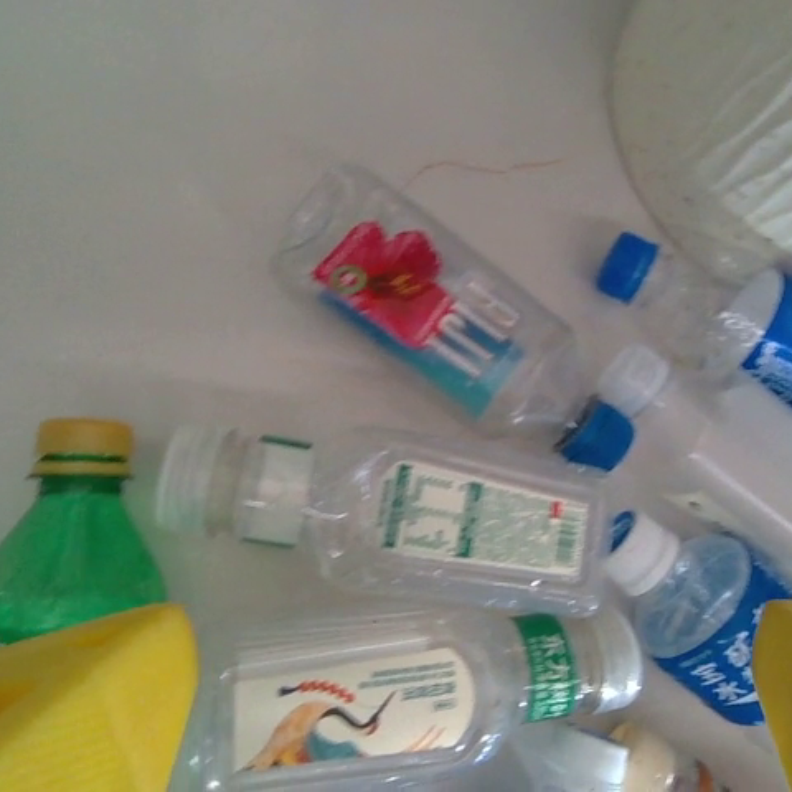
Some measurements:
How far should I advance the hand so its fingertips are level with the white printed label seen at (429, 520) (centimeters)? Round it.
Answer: Around 11cm
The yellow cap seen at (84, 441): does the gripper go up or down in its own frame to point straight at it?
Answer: Down
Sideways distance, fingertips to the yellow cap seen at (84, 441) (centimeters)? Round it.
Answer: Left 13cm
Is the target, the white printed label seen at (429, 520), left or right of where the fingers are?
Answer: Left
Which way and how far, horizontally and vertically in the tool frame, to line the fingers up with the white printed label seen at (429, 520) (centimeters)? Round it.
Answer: Left 1cm, down 6cm
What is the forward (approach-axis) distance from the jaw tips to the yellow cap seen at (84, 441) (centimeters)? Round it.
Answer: Around 12cm
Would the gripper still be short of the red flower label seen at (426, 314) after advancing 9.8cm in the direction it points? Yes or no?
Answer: Yes
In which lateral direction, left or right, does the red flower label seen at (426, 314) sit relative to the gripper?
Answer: Left
